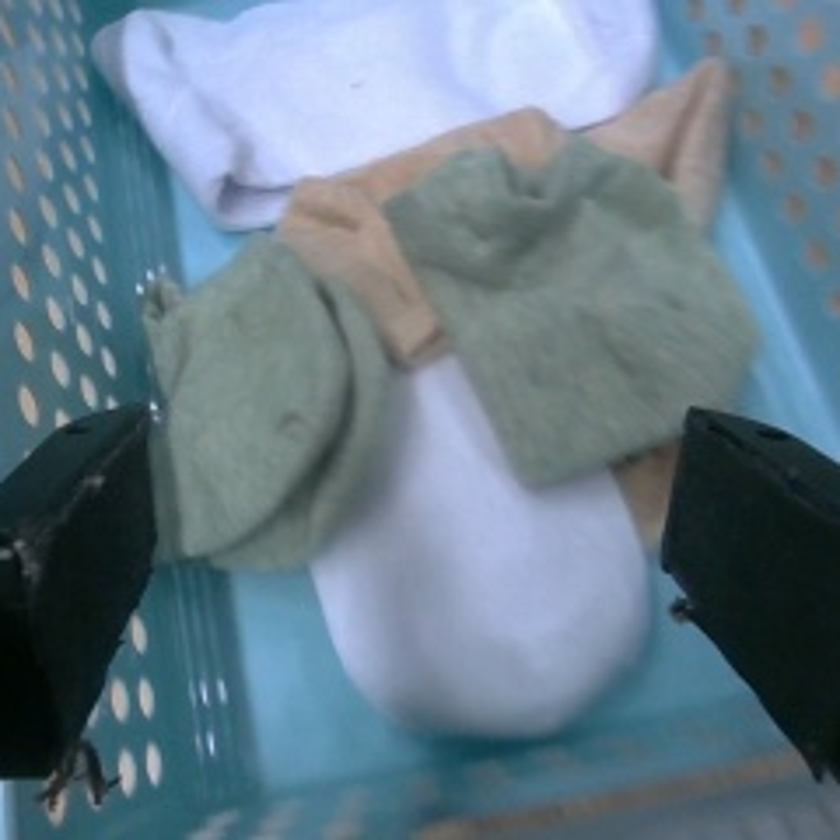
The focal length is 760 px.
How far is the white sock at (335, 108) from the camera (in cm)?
24.2
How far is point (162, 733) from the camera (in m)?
0.181
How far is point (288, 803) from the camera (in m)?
0.185
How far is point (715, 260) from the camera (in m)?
0.197
